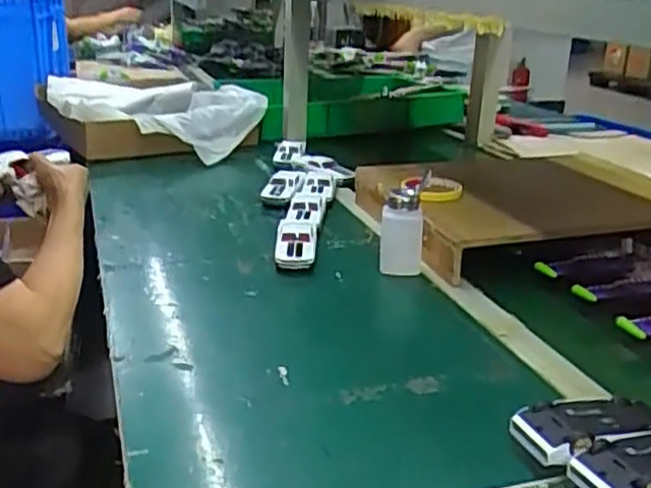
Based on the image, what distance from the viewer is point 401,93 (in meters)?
2.019

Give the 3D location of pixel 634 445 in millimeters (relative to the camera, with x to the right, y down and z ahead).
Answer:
(235, 154, 561)

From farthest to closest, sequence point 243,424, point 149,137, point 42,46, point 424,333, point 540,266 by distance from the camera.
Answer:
point 42,46 > point 149,137 > point 540,266 > point 424,333 > point 243,424

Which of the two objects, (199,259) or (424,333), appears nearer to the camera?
(424,333)

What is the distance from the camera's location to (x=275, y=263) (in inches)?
39.33

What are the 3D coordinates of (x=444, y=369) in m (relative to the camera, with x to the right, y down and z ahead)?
(0.117, 0.124, 0.717)

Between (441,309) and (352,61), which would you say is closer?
(441,309)

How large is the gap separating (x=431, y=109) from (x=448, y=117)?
0.058 meters

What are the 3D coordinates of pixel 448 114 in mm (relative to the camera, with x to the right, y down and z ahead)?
(309, -328, 1839)

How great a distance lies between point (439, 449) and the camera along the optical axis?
60.2 centimetres

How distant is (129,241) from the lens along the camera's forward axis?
3.614 ft

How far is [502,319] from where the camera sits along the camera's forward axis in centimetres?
85.0

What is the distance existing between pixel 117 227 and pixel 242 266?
24.3 cm

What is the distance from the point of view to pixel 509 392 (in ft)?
2.232

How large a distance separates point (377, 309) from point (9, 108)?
5.048 feet

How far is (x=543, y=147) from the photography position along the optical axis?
5.667 ft

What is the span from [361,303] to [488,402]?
0.264 m

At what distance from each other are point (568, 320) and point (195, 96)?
1.129m

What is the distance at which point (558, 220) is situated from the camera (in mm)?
946

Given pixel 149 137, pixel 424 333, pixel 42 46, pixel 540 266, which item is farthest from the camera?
pixel 42 46

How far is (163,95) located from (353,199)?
699 millimetres

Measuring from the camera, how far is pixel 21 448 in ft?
3.000

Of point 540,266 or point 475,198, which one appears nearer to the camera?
point 540,266
